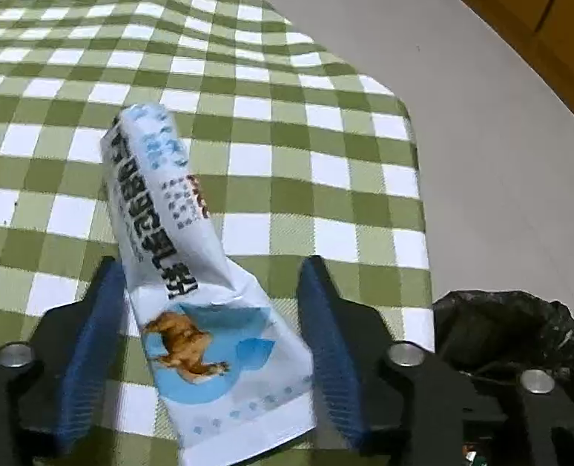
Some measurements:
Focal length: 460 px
- which one is more distant the surface at (17,154) or the black-lined trash bin near (518,344)
- The black-lined trash bin near (518,344)
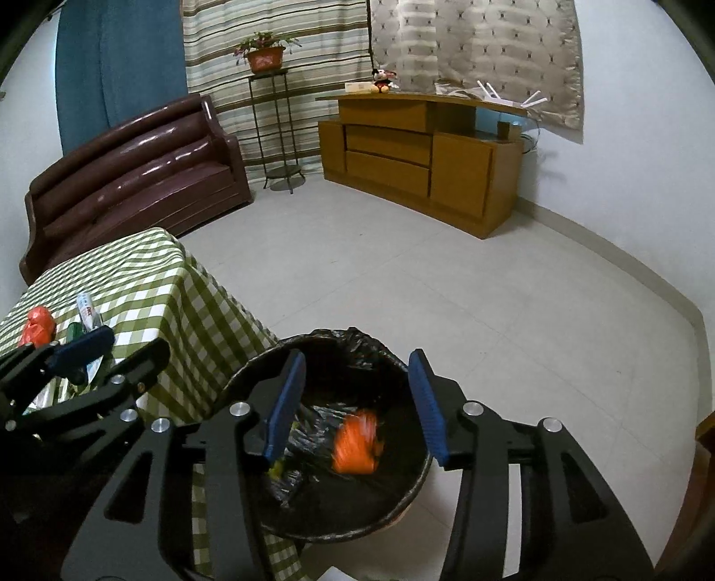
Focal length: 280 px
- which one is more distant the surface at (363,114) or the surface at (181,232)
- The surface at (181,232)
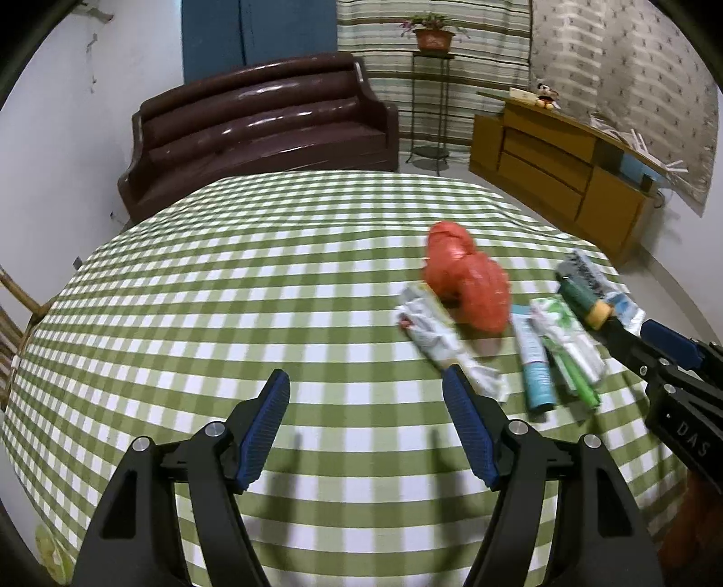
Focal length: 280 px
- which one is more distant the pale blue tube near (536,366) or the surface at (162,365)
- The surface at (162,365)
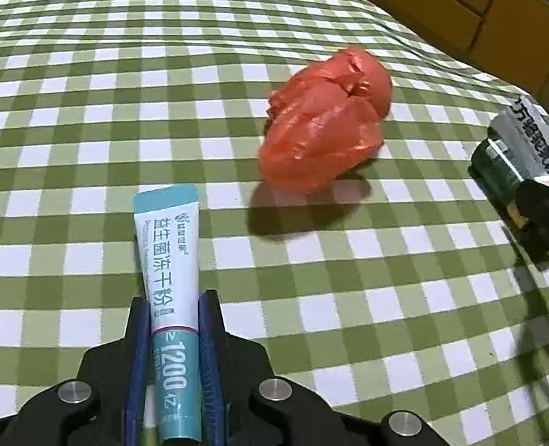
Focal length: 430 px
- which one is more distant the surface at (480,100) or the surface at (273,161)
- The surface at (480,100)
